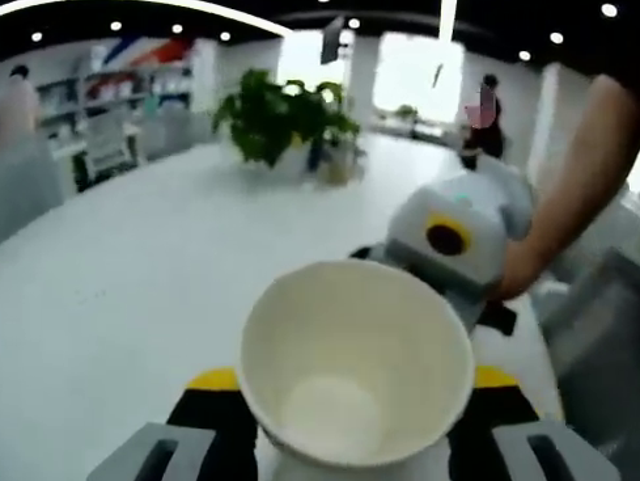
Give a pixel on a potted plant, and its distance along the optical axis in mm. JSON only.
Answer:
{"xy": [289, 122], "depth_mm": 620}

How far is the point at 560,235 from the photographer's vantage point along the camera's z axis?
0.204 metres

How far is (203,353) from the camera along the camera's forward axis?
0.835 ft

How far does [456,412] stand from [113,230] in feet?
2.056

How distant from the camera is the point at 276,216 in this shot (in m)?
0.543

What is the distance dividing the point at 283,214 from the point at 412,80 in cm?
527.1

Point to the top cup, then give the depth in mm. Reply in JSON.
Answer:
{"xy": [355, 365], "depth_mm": 108}

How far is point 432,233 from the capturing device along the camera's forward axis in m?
0.146

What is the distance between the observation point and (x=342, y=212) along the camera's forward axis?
0.579 metres

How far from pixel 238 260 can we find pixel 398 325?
0.341m

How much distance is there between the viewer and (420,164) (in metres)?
1.096

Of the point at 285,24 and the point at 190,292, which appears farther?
the point at 285,24

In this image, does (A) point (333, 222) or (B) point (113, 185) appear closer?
(A) point (333, 222)

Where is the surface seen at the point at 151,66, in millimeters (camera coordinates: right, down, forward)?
(-3306, -3300, 3819)

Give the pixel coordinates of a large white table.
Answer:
(93,279)

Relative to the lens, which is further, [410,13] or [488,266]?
[410,13]

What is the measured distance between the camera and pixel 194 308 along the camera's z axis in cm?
31.1

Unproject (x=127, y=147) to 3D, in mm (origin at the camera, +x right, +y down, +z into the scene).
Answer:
(-1881, -898, 2117)

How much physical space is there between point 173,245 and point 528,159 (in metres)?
5.634

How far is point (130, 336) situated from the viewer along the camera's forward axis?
25.6 centimetres
